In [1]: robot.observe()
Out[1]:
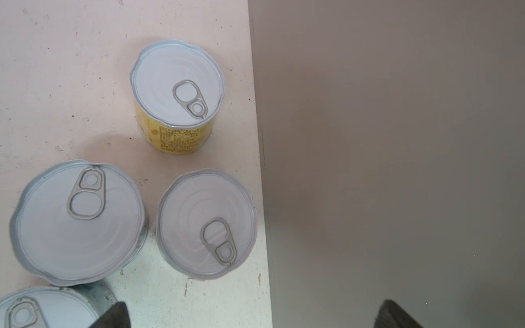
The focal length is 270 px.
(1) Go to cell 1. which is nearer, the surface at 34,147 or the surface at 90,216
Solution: The surface at 90,216
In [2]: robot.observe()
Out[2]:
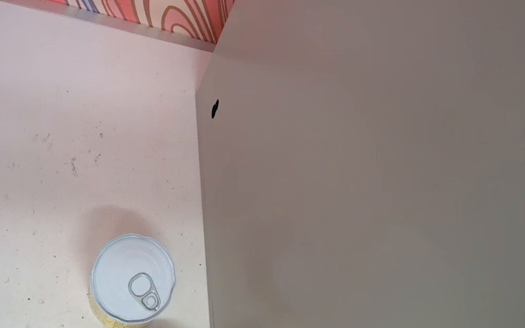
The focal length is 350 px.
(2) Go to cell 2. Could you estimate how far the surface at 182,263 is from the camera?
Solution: Approx. 36.9 cm
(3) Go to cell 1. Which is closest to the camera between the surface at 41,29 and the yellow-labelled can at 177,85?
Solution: The yellow-labelled can at 177,85
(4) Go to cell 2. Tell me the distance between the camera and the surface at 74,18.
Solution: Approx. 46.2 cm
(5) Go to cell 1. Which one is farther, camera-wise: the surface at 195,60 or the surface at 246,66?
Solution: The surface at 246,66
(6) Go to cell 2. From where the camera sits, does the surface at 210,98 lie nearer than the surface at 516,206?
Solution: No
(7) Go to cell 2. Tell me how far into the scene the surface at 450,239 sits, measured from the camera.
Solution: Approx. 14.7 cm
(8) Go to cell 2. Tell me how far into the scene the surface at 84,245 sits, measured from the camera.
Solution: Approx. 33.0 cm
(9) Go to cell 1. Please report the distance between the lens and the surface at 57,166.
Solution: Approx. 16.9 cm
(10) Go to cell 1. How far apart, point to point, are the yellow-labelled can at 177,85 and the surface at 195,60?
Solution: Approx. 2.8 cm
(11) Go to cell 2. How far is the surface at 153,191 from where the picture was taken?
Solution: Approx. 39.5 cm
